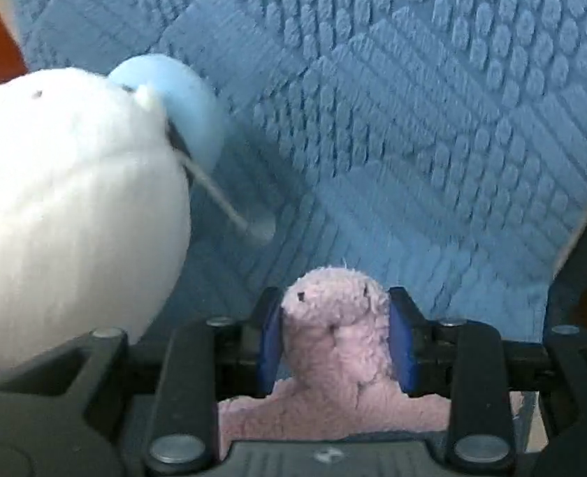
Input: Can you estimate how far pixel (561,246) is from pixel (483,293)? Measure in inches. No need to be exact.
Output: Just about 2 inches.
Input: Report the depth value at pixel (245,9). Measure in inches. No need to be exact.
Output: I'd say 9 inches.
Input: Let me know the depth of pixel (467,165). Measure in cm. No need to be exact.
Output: Close to 24 centimeters.
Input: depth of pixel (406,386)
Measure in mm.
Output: Maybe 100 millimeters.
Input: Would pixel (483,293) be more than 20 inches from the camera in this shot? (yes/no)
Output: No
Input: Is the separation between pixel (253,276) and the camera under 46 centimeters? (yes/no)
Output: Yes
